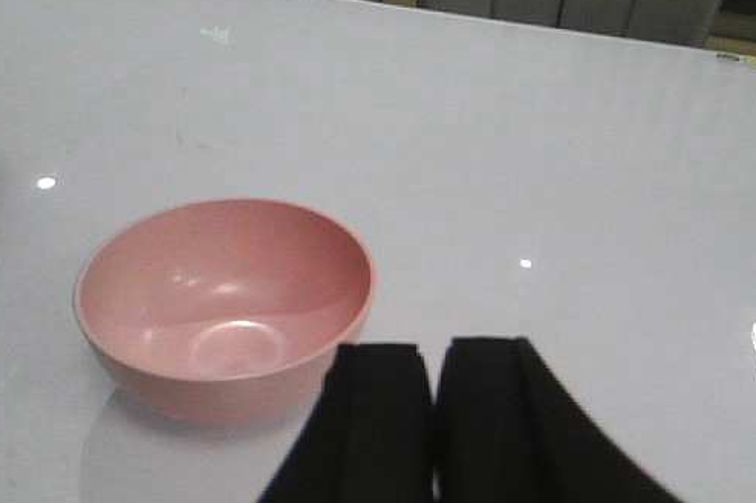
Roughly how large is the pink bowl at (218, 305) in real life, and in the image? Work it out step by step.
Physical size: about 13.0 cm
Edges: (75, 310), (368, 310)
Size in pixels = 368 - 75 = 293 px
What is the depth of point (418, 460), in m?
0.093
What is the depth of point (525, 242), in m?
0.501
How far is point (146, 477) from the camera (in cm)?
32.6
